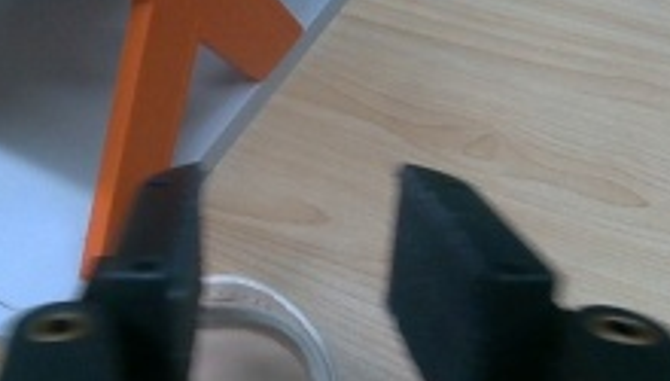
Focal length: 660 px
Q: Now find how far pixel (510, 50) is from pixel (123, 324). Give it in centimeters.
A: 26 centimeters.
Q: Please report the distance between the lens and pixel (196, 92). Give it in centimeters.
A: 27 centimeters.
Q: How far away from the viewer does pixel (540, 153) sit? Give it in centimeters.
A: 27 centimeters.
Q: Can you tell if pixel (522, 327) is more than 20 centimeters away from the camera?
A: No.
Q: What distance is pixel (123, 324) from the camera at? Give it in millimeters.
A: 72 millimeters.
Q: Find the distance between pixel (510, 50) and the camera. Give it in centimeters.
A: 30 centimeters.
